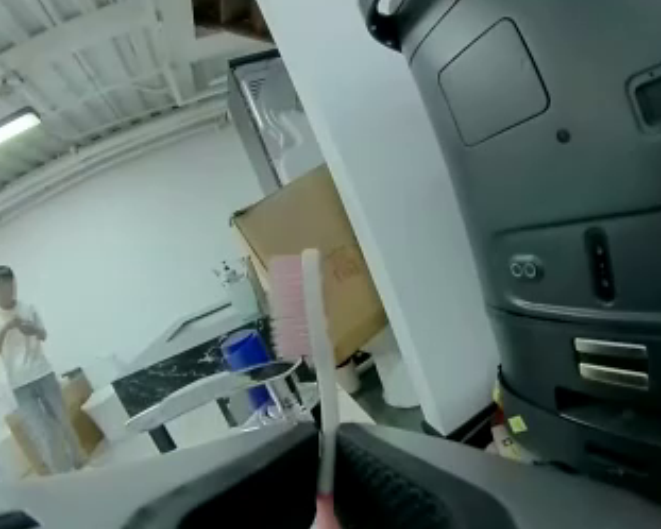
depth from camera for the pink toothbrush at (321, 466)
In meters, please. ~0.097 meters.
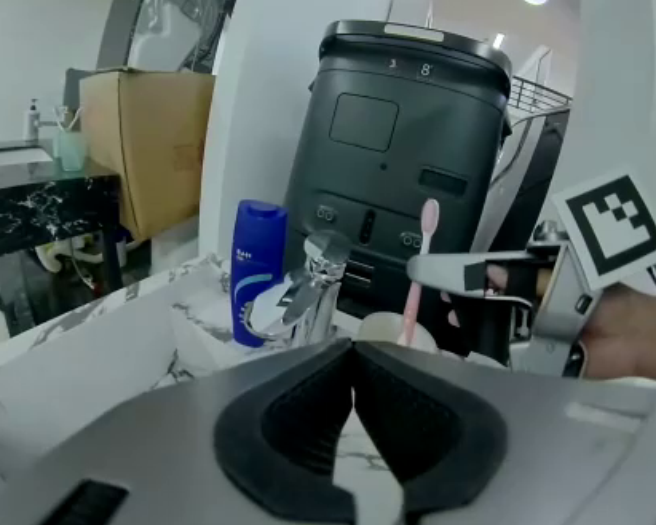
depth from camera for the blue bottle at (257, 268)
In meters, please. ~0.249 meters.
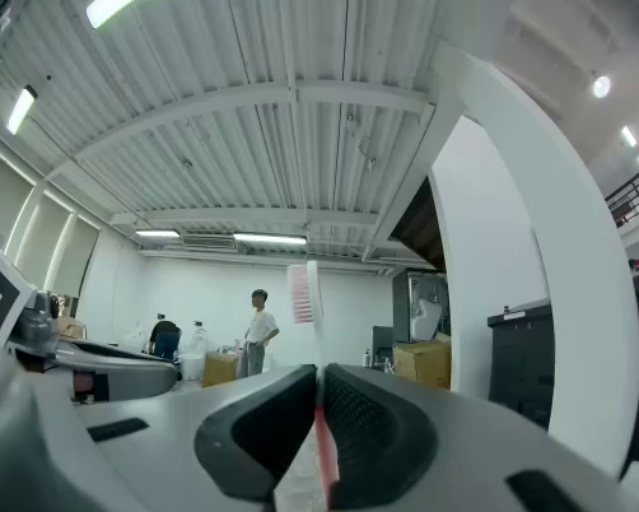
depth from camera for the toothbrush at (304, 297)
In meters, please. ~0.109 meters.
